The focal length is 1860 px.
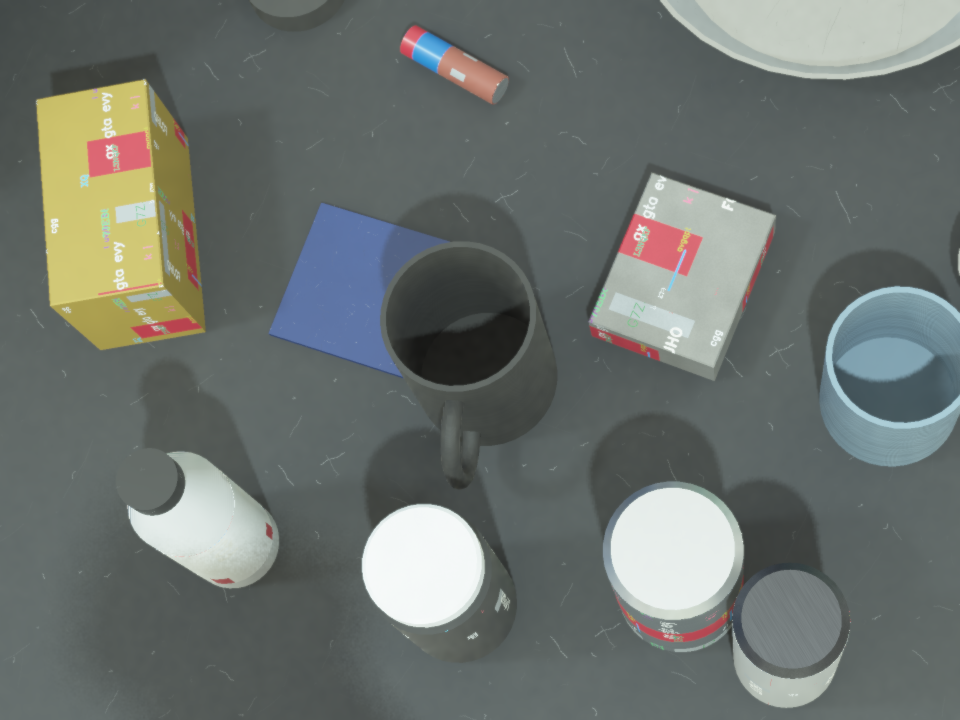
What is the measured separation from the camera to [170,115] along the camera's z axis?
1069 millimetres

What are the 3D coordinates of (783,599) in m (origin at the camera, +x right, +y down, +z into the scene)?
(0.138, 0.109, 0.848)

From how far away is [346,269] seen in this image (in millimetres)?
1063

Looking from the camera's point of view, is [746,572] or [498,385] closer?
[498,385]

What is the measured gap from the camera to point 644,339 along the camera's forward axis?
1.00m

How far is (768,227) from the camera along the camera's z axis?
3.317ft

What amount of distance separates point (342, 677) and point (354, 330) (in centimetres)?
19.4

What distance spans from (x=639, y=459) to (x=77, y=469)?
0.32m

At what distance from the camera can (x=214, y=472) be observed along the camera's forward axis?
0.92 metres

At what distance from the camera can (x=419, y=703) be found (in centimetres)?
99.1

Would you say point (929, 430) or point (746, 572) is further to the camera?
point (746, 572)

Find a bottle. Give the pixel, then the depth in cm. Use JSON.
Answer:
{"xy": [198, 516], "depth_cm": 90.5}

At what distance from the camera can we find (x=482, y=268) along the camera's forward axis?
0.97 meters

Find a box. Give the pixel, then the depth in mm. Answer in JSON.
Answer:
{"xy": [682, 276], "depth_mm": 1010}

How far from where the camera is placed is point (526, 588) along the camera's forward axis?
100.1cm

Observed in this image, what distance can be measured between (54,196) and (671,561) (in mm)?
395

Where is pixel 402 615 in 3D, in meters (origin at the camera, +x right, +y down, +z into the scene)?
(-0.036, 0.120, 0.872)

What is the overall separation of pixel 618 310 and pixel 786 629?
0.23 meters

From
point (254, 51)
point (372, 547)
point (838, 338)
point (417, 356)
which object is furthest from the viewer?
point (254, 51)
